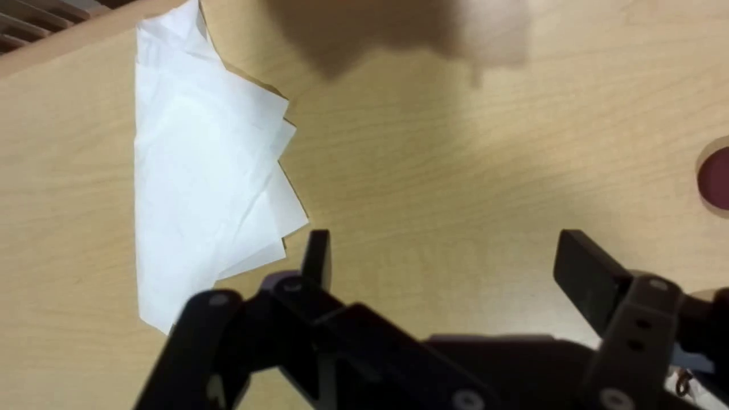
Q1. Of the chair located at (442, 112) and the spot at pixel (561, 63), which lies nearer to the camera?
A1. not in view

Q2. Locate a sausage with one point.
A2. no sausage in view

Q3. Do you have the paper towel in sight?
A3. yep

